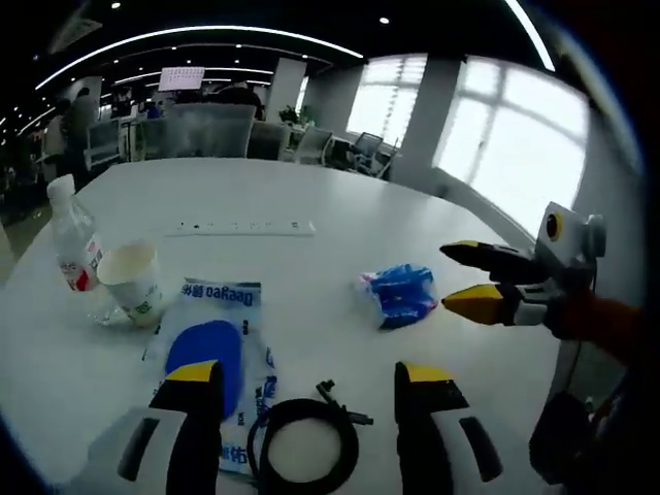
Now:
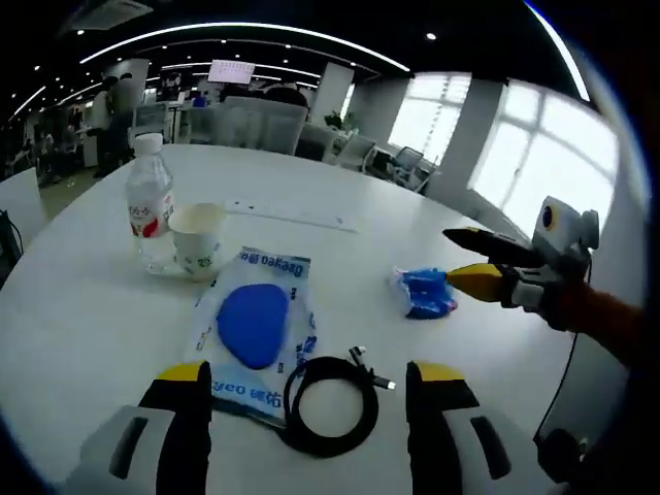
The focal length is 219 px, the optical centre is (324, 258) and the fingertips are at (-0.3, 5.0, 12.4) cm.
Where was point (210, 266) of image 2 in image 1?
[151, 311]
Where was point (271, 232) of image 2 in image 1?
[218, 254]
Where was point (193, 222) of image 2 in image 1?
[122, 267]
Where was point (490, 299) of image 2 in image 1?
[490, 322]
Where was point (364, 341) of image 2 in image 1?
[332, 371]
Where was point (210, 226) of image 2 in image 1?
[138, 271]
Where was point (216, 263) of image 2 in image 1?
[156, 306]
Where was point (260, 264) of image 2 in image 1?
[205, 297]
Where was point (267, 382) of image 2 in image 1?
[228, 436]
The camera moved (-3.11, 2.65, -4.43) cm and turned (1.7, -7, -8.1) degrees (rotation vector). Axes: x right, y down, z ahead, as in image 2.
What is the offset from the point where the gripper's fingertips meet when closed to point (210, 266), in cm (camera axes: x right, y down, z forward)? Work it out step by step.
Match in image 1: (151, 311)
Lens distortion: too large to triangulate
Depth ≈ 25.5 cm
Right of the camera ≈ -14.6 cm
Down from the camera ≈ 1.1 cm
Offset = (right, down, depth) - fingertips = (-14.6, 1.1, 25.5) - (-0.3, 5.0, 12.4) = (-14.3, -3.9, 13.1) cm
Would the fingertips close on that exact spot? no
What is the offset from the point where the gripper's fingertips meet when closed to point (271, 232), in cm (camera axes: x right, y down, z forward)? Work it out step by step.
Match in image 1: (218, 254)
Lens distortion: too large to triangulate
Depth ≈ 35.9 cm
Right of the camera = (x - centre x) × depth / focal length = (271 - 324) × 35.9 / 219 = -8.7 cm
Down from the camera = (y - centre y) × depth / focal length = (232 - 258) × 35.9 / 219 = -4.3 cm
Offset = (right, down, depth) - fingertips = (-8.7, -4.3, 35.9) - (-0.3, 5.0, 12.4) = (-8.4, -9.3, 23.5) cm
Would the fingertips close on that exact spot? no
